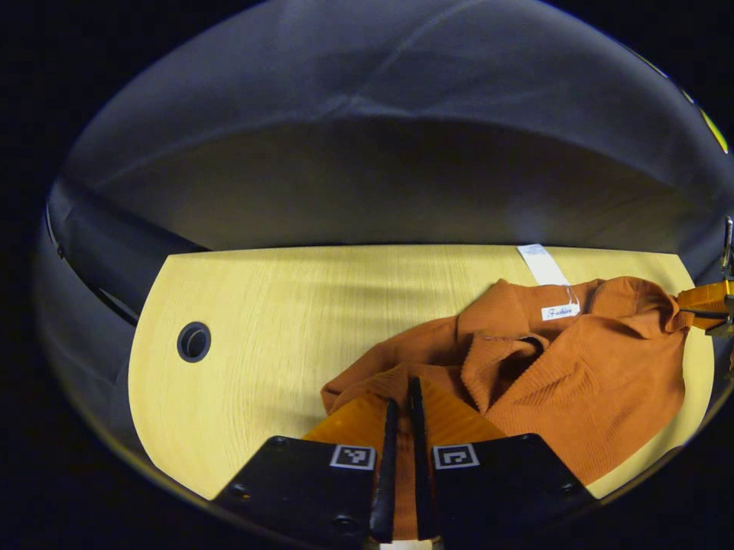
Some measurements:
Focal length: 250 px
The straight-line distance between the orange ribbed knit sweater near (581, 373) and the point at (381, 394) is 7.4 inches.
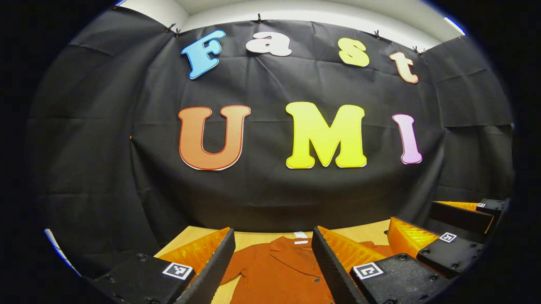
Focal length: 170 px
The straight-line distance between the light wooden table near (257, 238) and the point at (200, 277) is 25.3 inches.
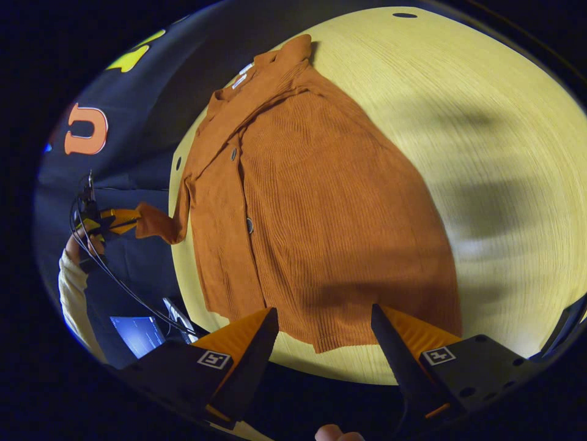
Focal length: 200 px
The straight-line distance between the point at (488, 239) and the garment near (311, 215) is 6.3 inches.
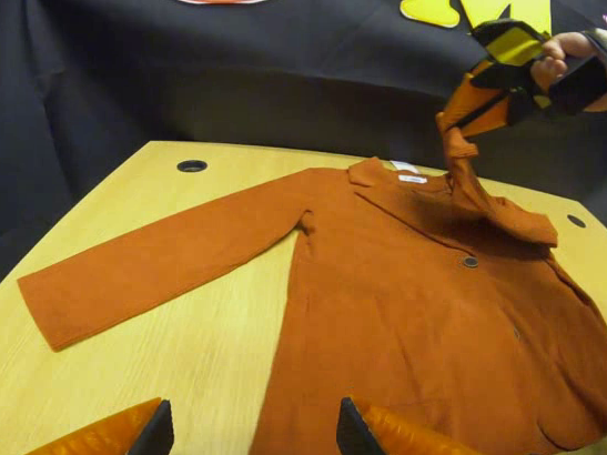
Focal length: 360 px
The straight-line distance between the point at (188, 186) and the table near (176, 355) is 13.4 inches.
